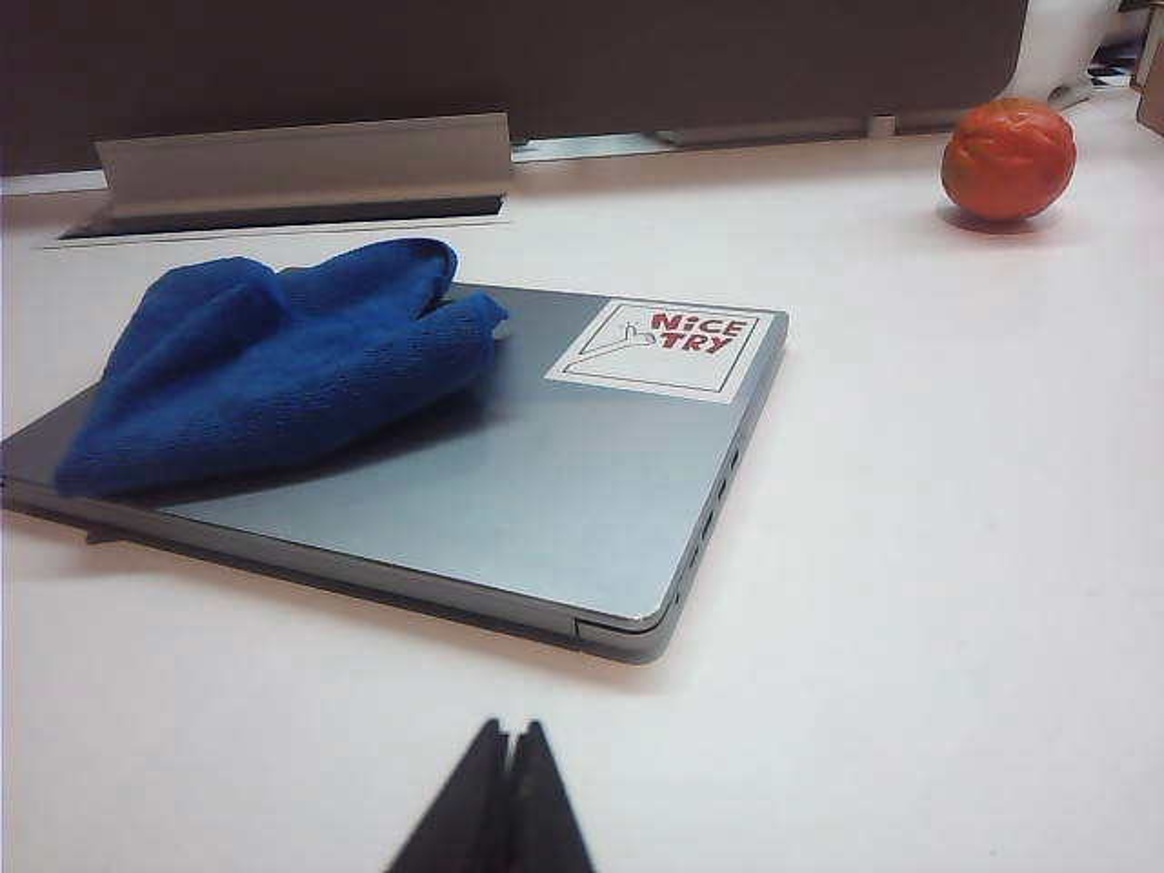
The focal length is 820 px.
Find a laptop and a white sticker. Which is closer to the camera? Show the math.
Laptop: at (542, 504), depth ≈ 31.2 cm
White sticker: at (693, 353), depth ≈ 40.0 cm
Depths: 31.2 < 40.0
Answer: laptop
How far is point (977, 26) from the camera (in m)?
0.67
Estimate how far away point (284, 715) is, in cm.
26.6
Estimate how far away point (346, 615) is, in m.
0.30
